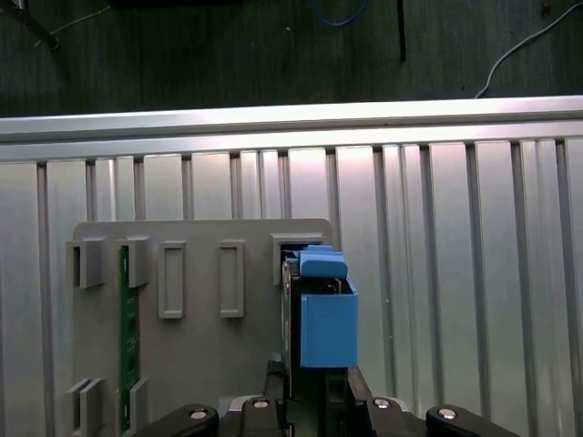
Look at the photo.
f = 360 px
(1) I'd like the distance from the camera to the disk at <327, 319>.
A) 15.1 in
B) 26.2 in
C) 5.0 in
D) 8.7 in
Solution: C
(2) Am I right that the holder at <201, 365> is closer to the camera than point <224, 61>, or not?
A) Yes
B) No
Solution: A
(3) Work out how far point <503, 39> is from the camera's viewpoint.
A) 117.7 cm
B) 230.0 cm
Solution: A
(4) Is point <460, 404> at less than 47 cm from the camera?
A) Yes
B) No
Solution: A
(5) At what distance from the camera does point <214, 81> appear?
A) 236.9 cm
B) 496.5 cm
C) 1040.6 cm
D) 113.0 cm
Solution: D
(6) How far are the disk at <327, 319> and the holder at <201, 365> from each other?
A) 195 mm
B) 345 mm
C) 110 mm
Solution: A
